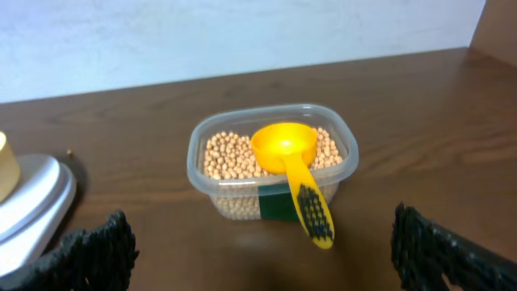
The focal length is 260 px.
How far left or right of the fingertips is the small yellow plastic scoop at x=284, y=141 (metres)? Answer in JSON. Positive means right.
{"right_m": 0.029}
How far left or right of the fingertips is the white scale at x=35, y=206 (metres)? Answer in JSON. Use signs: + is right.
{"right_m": -0.225}
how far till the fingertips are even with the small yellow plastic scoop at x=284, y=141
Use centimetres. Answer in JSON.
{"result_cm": 18.2}
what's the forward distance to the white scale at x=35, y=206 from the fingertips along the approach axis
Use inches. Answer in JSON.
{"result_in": 5.5}
